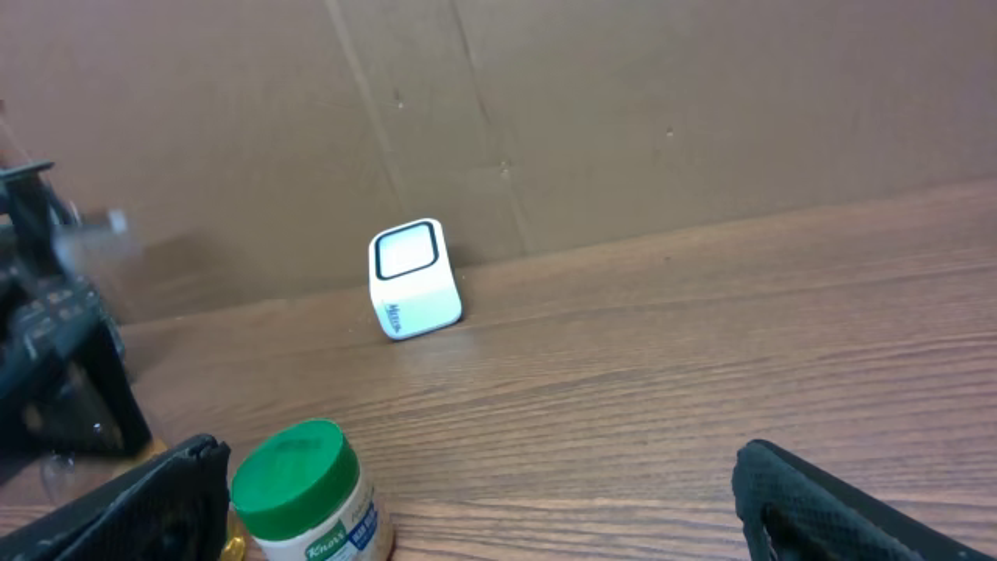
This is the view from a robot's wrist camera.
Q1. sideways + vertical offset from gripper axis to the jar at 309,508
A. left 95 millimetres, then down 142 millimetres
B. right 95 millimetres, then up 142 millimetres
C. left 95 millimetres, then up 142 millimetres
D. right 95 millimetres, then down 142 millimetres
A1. A. left 95 millimetres, then down 142 millimetres

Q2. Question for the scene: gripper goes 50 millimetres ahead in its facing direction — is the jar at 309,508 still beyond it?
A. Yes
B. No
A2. A. Yes

